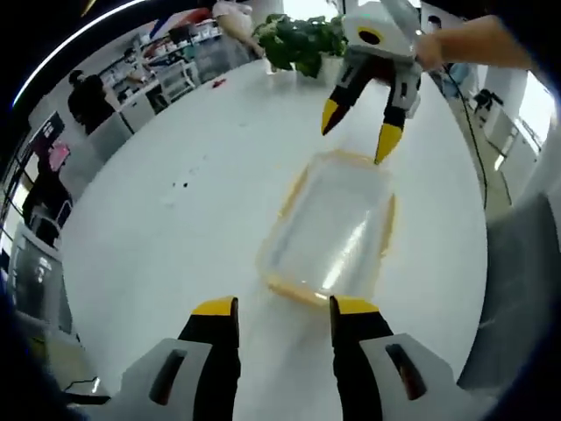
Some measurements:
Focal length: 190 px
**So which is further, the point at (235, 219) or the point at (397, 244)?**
point at (235, 219)

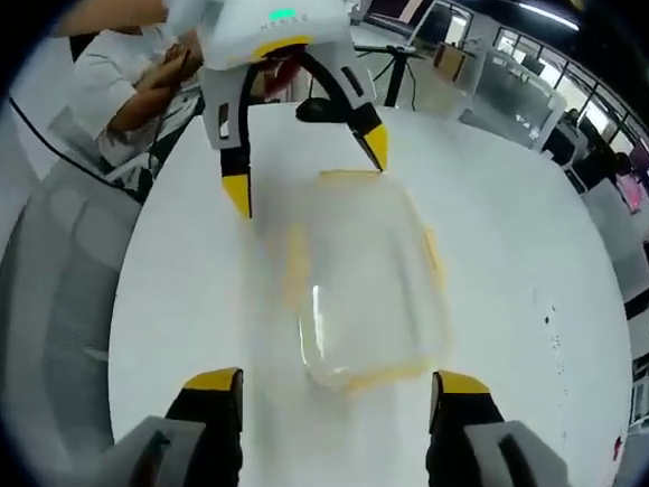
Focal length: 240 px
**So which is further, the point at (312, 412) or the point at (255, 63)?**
point at (312, 412)

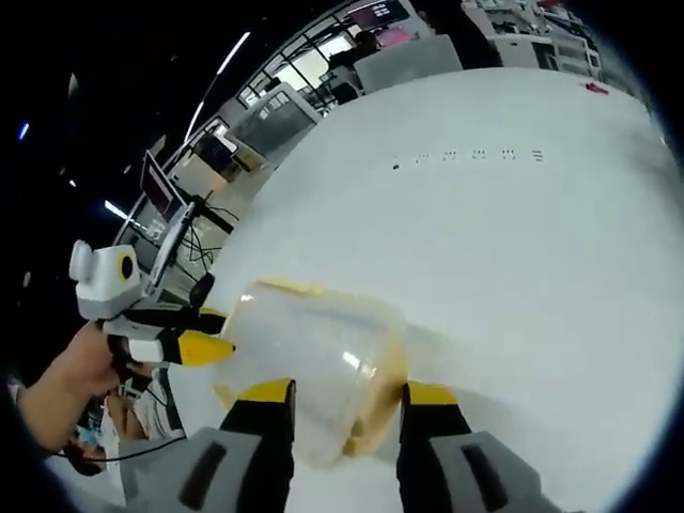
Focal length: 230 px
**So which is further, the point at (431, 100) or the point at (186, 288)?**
point at (186, 288)

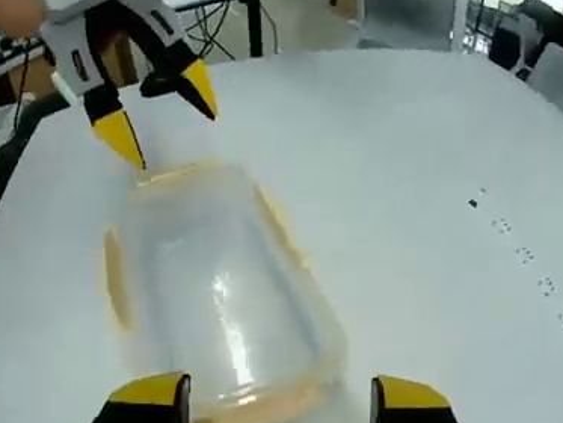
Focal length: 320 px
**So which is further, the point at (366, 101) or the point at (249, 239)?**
point at (366, 101)

